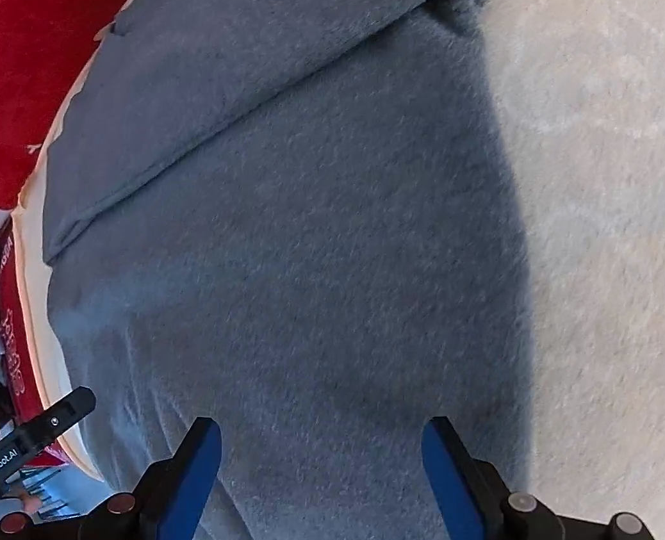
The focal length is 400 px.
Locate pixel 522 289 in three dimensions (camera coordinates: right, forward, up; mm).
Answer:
(62, 119, -5)

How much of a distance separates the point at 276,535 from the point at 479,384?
14.6 centimetres

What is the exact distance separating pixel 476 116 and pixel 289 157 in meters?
0.08

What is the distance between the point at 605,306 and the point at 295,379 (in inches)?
4.99

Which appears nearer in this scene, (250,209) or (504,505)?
(504,505)

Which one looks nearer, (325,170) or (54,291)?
(325,170)

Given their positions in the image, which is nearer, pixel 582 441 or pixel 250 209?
pixel 582 441

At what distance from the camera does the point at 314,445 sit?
159 millimetres

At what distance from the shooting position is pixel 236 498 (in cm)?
19.0

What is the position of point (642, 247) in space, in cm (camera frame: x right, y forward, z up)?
(10.2, 10.1, 1.2)

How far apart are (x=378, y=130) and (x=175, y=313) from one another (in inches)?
5.72

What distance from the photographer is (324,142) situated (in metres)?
0.15

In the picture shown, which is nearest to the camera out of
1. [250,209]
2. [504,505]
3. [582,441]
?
[504,505]

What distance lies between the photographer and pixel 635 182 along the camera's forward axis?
102 millimetres

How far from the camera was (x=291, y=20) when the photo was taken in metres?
0.14

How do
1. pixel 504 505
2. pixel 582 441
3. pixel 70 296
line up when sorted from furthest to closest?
pixel 70 296, pixel 582 441, pixel 504 505

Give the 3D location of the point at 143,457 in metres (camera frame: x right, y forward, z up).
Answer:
(-0.144, 0.248, -0.138)

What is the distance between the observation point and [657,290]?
0.320ft

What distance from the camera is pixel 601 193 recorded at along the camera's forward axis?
10.9 cm

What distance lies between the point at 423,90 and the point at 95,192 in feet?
0.80

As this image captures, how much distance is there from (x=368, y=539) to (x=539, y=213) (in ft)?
0.51

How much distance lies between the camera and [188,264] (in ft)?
0.65

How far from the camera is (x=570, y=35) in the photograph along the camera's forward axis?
4.27 inches
